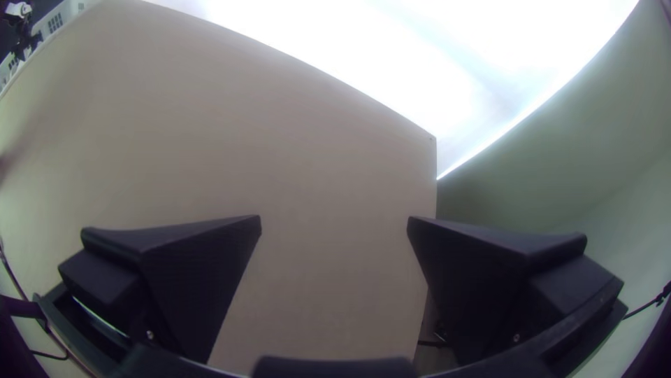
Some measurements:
Pixel (235, 204) and pixel (435, 21): which of them is farther from the lens?
Answer: Pixel (435, 21).
how much behind pixel (385, 117) is pixel (490, 173)
Report lengths in inches. Roughly is fine.
Answer: Around 8 in.
From where the camera stands, is pixel (176, 149) or pixel (428, 120) closer?
Answer: Pixel (176, 149).
what depth is pixel (286, 285) at
Report lengths in inches. Roughly is fine.
Answer: Around 12 in.
what is distance between pixel (286, 285) and pixel (435, 21)
Report lengths in inches. Roughly is fine.
Answer: Around 27 in.
